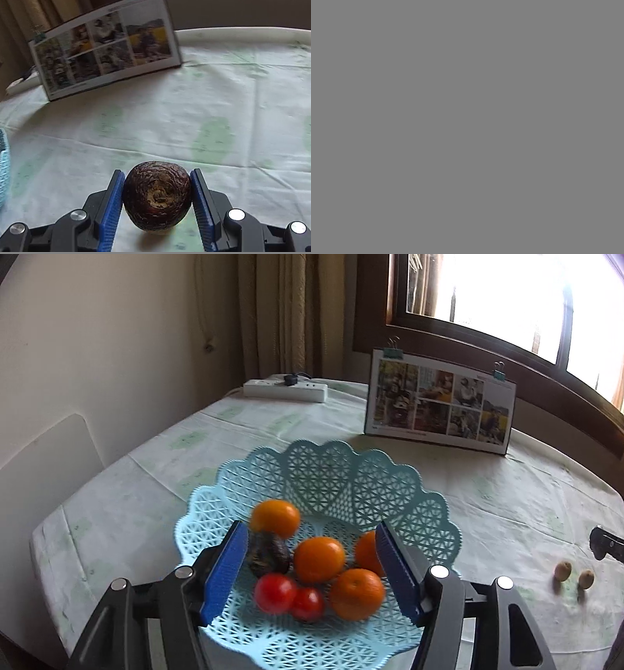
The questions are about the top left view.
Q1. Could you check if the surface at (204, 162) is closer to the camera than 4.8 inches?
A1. No.

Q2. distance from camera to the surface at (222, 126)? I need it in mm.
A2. 232 millimetres.

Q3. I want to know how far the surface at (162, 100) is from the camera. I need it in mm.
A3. 300 millimetres.

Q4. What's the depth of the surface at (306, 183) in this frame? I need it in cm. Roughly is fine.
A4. 15 centimetres.

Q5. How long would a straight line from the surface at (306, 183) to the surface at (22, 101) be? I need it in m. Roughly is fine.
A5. 0.61 metres.

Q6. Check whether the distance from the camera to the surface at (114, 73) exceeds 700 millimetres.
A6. No.

